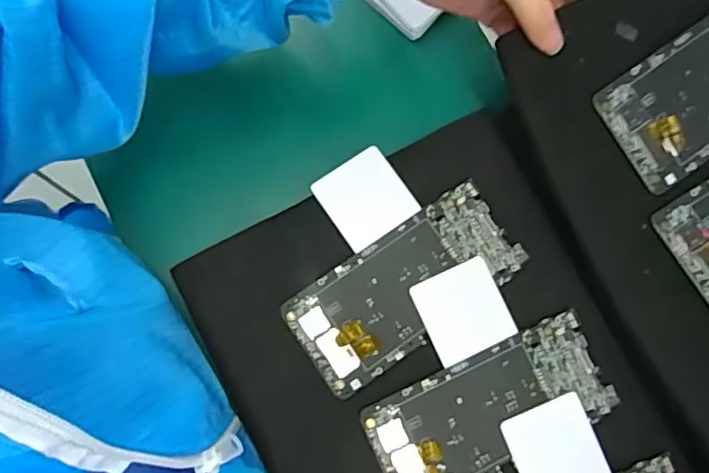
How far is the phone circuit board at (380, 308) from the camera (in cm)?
38.6
